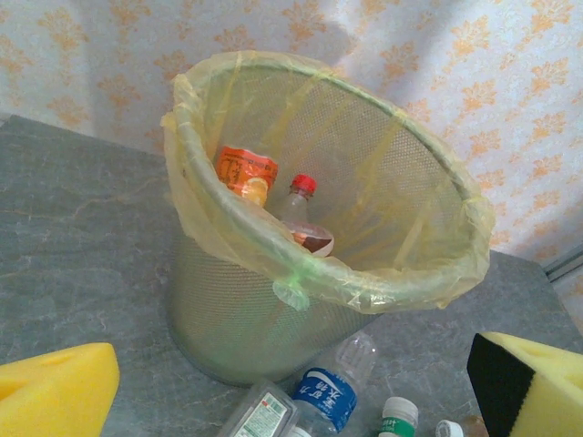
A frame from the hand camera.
Input: What distance separates the spot at (50,305) from the camera? I need it in mm. Use a full sentence.
Output: The spot at (50,305) appears at a camera distance of 395 mm.
Input: How much is the distance from the bin located at (301,264) to the spot at (259,413)? I need it in mm. Use a full sentence.
Output: Between the bin located at (301,264) and the spot at (259,413), the distance is 226 mm.
Input: Can you tell me whether the blue label located at (326,397) or the bin located at (301,264) is closer to the camera? Use a full sentence.
Output: Of the blue label located at (326,397) and the bin located at (301,264), the one in front from the camera's view is the bin.
Input: Which one is farther, camera-wise: the orange-wrapped bottle located at (246,172) or the spot at (292,343)? Use a full sentence.
Output: Checking the orange-wrapped bottle located at (246,172) against the spot at (292,343), the farther from the camera turns out to be the orange-wrapped bottle located at (246,172).
